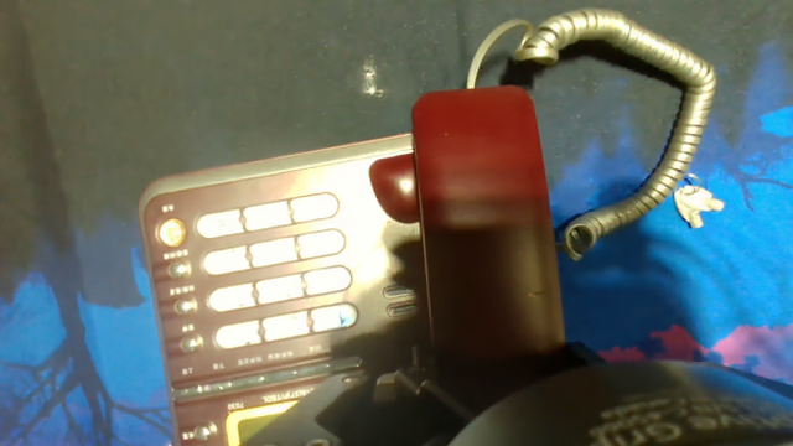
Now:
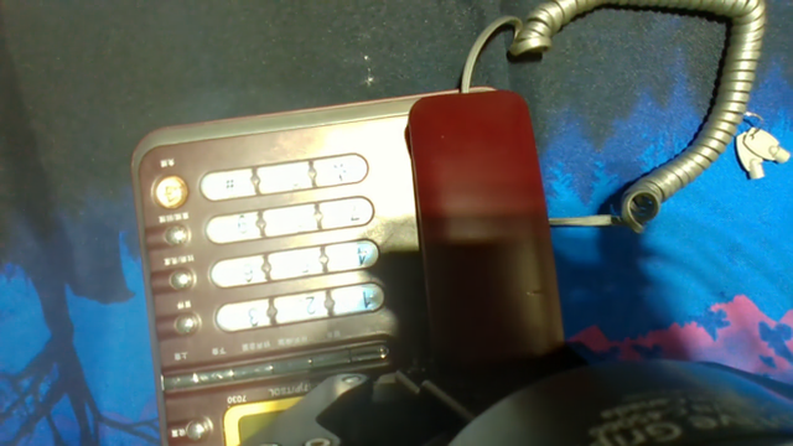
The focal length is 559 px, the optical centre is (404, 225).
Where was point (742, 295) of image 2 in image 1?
[678, 324]
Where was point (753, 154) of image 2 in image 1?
[691, 208]
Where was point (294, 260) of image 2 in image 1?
[278, 286]
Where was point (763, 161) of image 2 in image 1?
[701, 212]
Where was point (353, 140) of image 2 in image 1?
[326, 181]
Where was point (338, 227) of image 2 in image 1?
[315, 256]
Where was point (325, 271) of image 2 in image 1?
[305, 295]
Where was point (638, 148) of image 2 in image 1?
[585, 190]
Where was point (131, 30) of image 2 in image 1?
[144, 75]
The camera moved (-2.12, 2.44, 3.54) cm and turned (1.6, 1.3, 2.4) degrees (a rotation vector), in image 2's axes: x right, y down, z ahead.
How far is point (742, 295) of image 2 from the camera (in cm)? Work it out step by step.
Match in image 1: (678, 324)
Lens distortion: small
With the camera's turn undone = (678, 324) rotated by (-1.6, -1.3, -2.4) degrees = (668, 328)
Parallax in x = 668 - 742 = -74 px
Pixels from centre = 668 - 404 = 264 px
Depth = (focal length * move right - pixels from centre * move ahead) / parallax = (559 * (-2.12) - 264 * 3.54) / (-74) = (-1185.08 - 934.56) / (-74) = -2119.64 / (-74) = 28.6 cm
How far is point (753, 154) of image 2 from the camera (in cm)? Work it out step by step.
Match in image 1: (691, 208)
Lens distortion: small
With the camera's turn undone = (691, 208) rotated by (-1.6, -1.3, -2.4) degrees = (674, 212)
Parallax in x = 674 - 753 = -79 px
Pixels from centre = 674 - 404 = 270 px
Depth = (focal length * move right - pixels from centre * move ahead) / parallax = (559 * (-2.12) - 270 * 3.54) / (-79) = (-1185.08 - 955.8) / (-79) = -2140.88 / (-79) = 27.1 cm
